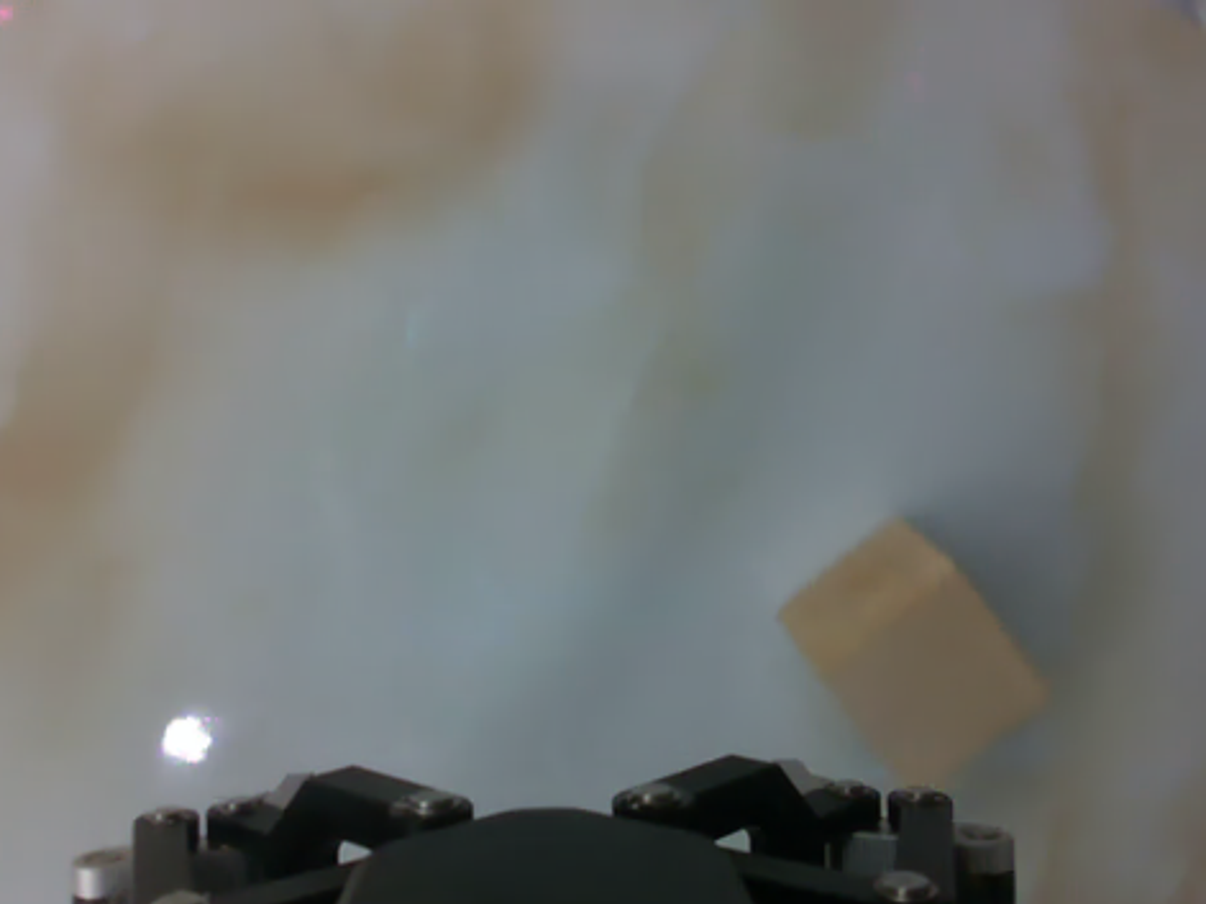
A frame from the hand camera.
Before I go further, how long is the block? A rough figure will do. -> 8 centimetres
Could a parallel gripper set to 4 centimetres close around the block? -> no
